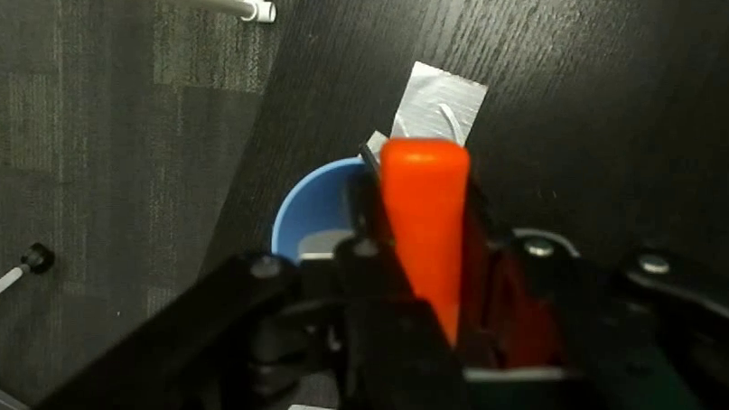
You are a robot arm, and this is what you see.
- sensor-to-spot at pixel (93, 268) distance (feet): 5.3
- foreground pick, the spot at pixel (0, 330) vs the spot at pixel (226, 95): spot at pixel (226, 95)
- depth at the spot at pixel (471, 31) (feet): 1.3
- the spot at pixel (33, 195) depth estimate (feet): 5.3
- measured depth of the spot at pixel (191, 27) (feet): 4.7
